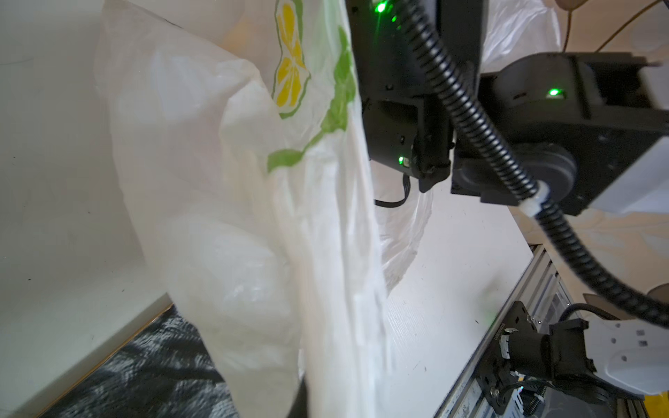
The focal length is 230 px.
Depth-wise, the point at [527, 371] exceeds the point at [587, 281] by 0.281 meters.
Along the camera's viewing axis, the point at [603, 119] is 0.101 meters out.
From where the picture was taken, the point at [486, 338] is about 0.408 meters away.
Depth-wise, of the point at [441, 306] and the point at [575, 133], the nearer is the point at [575, 133].
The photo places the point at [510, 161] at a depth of 0.094 meters.
